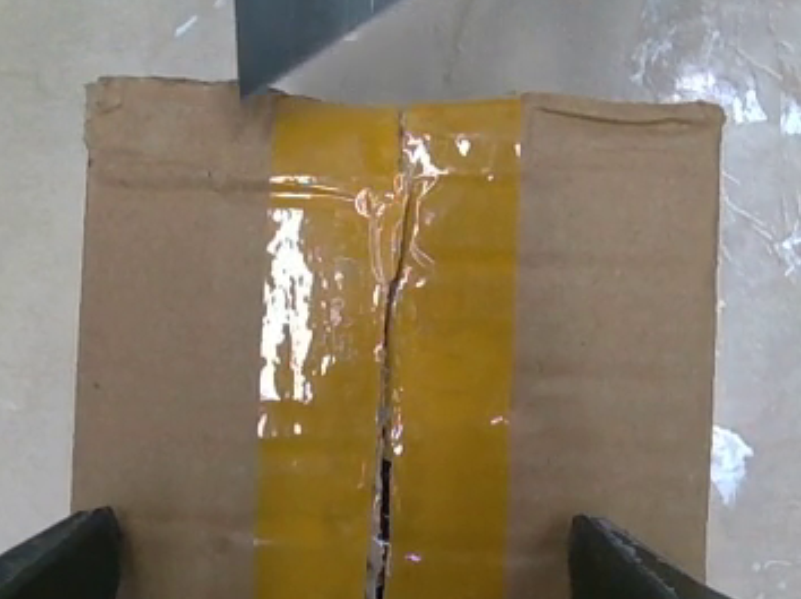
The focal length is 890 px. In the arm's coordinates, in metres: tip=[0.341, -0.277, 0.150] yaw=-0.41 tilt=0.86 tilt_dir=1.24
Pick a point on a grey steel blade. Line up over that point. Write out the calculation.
Grey steel blade: pixel (320, 1)
Going straight down, the gripper lands at: (341, 536)
Offset right in the picture ≈ -0.002 m
Offset up in the picture ≈ 0.085 m
Picture right, in the arm's axes = (cos(yaw), sin(yaw)) = (cos(-0.41), sin(-0.41)) = (0.917, -0.399)
Picture up, in the arm's axes = (-sin(yaw), cos(yaw)) = (0.399, 0.917)
Move = offset right * picture right + offset up * picture up = -0.002 * (0.917, -0.399) + 0.085 * (0.399, 0.917) = (0.032, 0.079) m
New position = tip + move = (0.341, -0.277) + (0.032, 0.079) = (0.373, -0.198) m
Length of the move = sqrt(0.032^2 + 0.079^2) = 0.085 m
Lined up before moving (within 0.02 m)? 0.085 >= 0.02, so no
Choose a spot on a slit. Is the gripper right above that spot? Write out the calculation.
Slit: pixel (381, 498)
Going straight down, the gripper lands at: (341, 536)
Offset right in the picture ≈ 0.006 m
Offset up in the picture ≈ 0.006 m
Picture right, in the arm's axes = (cos(yaw), sin(yaw)) = (cos(-0.41), sin(-0.41)) = (0.917, -0.399)
Picture up, in the arm's axes = (-sin(yaw), cos(yaw)) = (0.399, 0.917)
Move = offset right * picture right + offset up * picture up = 0.006 * (0.917, -0.399) + 0.006 * (0.399, 0.917) = (0.008, 0.003) m
New position = tip + move = (0.341, -0.277) + (0.008, 0.003) = (0.349, -0.274) m
Length of the move = sqrt(0.008^2 + 0.003^2) = 0.009 m
Lined up (within 0.02 m)? 0.009 < 0.02, so yes
